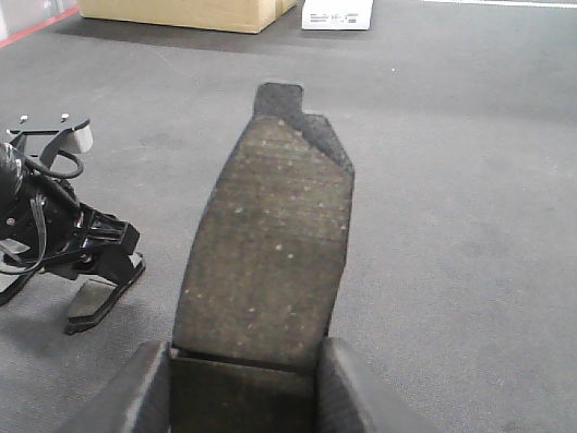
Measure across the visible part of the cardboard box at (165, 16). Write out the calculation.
Physical size ≈ 46.6 cm
Opposite edges: (83, 16), (280, 16)
Apparent size = 280 - 83 = 197 px
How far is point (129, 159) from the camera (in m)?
0.73
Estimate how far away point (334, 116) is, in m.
0.81
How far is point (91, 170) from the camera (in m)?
0.71
